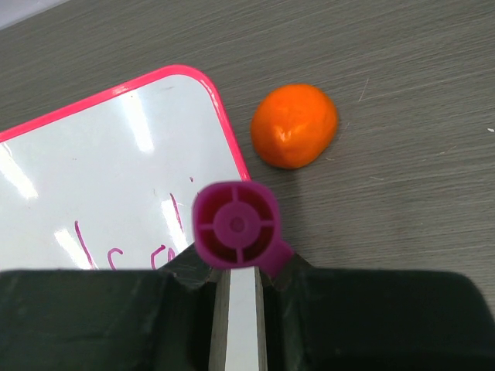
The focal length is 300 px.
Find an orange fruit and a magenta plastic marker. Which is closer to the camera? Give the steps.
Orange fruit: pixel (295, 121), depth ≈ 26.3 cm
Magenta plastic marker: pixel (236, 216), depth ≈ 6.5 cm
Depths: 6.5 < 26.3
Answer: magenta plastic marker
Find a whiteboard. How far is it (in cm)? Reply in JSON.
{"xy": [104, 174], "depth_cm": 19.2}
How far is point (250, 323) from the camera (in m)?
0.194
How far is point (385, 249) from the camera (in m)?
0.264
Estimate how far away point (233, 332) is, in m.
0.196
